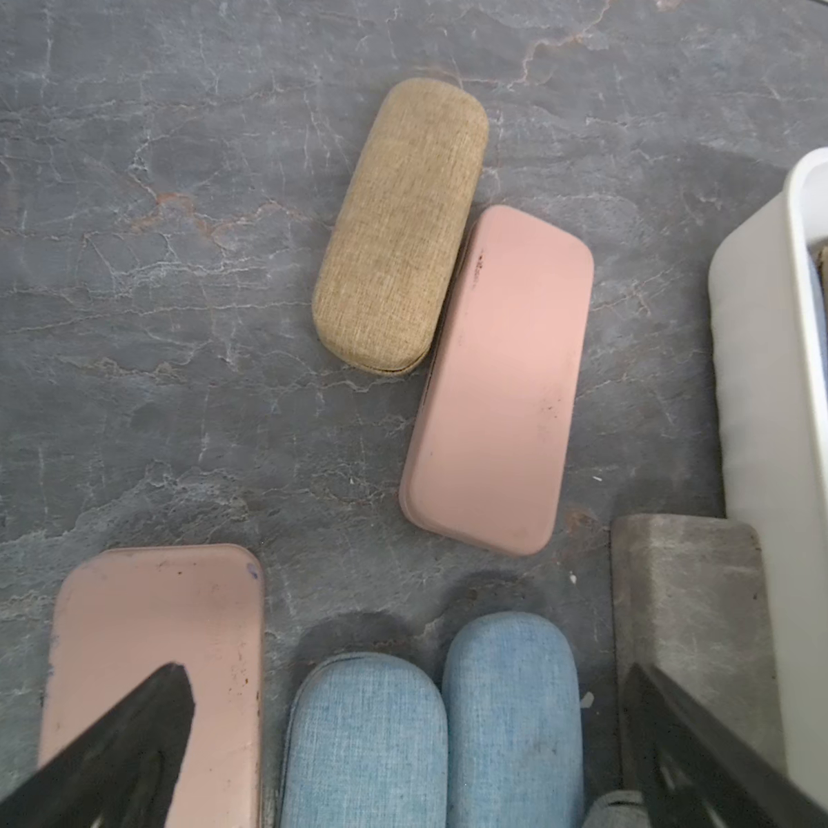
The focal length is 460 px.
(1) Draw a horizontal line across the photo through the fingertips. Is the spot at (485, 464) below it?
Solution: No.
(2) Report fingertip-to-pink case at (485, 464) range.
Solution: I'd put it at 12.2 cm.
